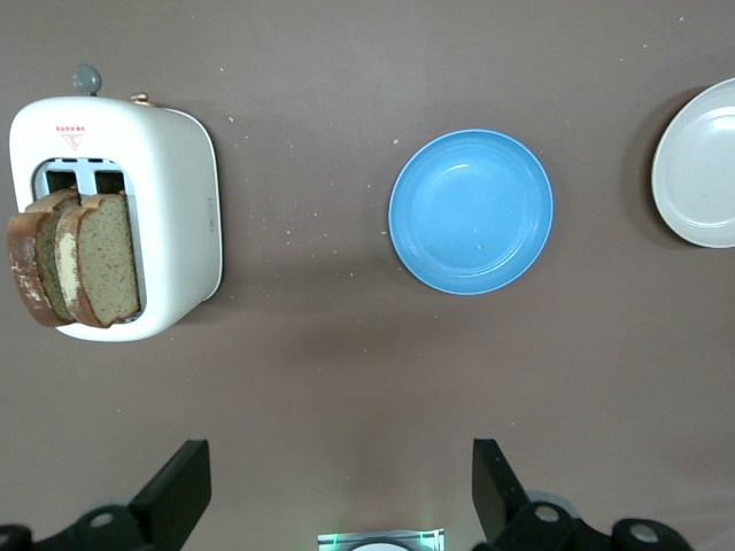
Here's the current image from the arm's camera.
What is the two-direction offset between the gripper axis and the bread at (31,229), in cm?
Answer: left by 24.7cm, then up by 8.6cm
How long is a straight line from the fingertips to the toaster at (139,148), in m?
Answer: approx. 0.335m
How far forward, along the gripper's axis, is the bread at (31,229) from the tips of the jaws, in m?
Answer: approx. 0.178m
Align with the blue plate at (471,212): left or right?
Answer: right
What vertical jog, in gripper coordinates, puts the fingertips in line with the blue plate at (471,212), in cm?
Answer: up by 11.2cm
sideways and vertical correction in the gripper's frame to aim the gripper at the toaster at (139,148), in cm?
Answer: left by 18.9cm, then up by 15.6cm
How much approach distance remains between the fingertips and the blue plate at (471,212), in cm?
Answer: approx. 39.9cm
